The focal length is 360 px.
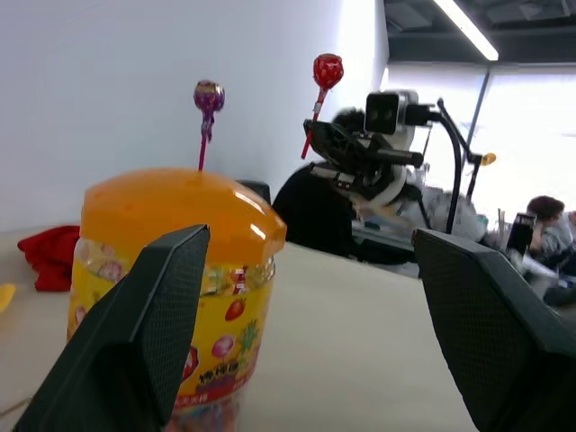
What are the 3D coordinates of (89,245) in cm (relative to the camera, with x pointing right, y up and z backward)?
(-11.8, -1.6, -21.4)

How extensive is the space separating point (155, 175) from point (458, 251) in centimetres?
20.4

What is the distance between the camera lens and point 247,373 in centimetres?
25.0

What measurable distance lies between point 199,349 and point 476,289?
0.579 feet

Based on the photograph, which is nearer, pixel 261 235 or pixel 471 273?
pixel 471 273

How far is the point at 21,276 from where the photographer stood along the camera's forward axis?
0.485 metres

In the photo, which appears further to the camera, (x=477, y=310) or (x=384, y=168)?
(x=384, y=168)

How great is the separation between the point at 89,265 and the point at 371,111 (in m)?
0.333

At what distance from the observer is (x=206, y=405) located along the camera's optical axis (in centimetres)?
23.0

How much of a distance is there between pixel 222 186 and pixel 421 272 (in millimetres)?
165

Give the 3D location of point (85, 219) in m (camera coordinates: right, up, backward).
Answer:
(-0.122, -0.001, -0.216)

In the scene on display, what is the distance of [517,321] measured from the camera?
6.1 cm

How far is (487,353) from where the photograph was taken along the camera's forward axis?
67mm

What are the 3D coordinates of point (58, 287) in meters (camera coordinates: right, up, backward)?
(-0.301, -0.092, -0.468)

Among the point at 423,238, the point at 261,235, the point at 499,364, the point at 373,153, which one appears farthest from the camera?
the point at 373,153

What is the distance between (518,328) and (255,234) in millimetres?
166

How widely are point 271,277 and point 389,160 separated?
0.197m

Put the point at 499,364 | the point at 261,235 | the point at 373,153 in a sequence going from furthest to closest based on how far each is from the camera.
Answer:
the point at 373,153
the point at 261,235
the point at 499,364

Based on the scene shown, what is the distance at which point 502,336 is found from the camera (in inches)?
2.51

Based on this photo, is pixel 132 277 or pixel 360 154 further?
pixel 360 154

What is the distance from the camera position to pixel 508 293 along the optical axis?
0.064 metres

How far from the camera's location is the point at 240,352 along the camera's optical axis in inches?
9.12

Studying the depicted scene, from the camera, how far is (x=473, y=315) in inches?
2.82
